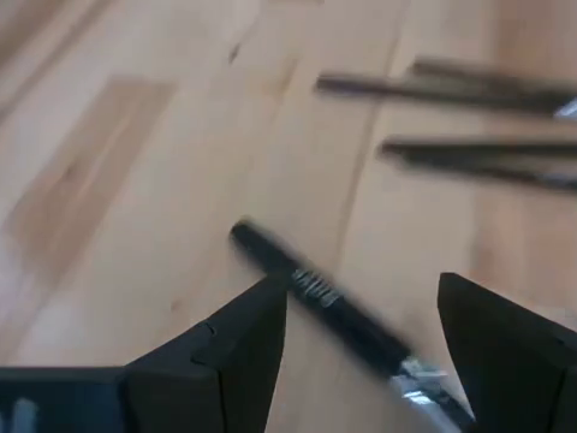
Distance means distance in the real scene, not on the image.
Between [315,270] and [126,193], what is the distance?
0.087 metres

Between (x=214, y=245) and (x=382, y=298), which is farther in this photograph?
(x=214, y=245)

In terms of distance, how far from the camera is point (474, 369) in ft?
0.269

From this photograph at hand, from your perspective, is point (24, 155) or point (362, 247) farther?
point (24, 155)

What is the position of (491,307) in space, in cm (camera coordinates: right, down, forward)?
(4.2, 1.9, 7.7)

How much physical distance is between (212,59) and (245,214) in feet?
0.312

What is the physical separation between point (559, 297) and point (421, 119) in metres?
0.087

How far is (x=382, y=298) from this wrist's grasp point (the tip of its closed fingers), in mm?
25

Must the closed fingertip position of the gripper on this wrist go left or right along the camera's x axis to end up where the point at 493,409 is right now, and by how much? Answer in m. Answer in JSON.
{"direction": "right", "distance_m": 0.020}

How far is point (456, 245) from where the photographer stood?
0.134 meters

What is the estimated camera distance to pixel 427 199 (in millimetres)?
144

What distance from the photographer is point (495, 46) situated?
178mm

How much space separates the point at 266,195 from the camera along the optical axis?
0.156m

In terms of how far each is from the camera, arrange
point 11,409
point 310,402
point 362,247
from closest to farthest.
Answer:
point 11,409
point 310,402
point 362,247

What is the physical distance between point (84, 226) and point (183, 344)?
11.6 cm

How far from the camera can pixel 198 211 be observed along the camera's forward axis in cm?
15.8

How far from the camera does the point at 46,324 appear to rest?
144mm

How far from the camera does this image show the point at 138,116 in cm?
18.9

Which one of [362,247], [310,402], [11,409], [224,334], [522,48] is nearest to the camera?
[11,409]

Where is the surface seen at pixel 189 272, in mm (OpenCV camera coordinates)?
(-35, 20, 145)

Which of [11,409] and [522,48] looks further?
[522,48]

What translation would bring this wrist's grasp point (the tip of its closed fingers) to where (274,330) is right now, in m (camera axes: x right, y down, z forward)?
(-0.024, 0.007, -0.017)

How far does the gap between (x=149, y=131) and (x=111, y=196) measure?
3.5 cm

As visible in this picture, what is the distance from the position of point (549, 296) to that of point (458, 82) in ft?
0.330

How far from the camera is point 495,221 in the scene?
0.135 meters

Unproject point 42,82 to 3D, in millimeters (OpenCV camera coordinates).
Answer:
(-125, -69, 212)

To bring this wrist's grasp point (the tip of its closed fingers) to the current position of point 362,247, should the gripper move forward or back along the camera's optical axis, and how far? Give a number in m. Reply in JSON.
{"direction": "forward", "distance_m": 0.032}
